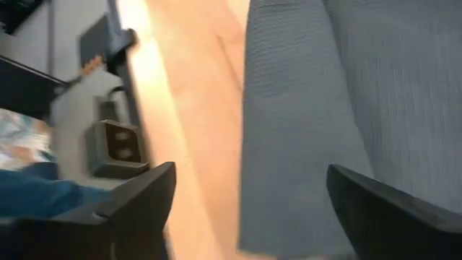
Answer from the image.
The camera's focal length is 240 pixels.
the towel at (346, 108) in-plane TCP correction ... 6.6 centimetres right, 1.5 centimetres up.
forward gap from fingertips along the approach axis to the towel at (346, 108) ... 5.5 centimetres.
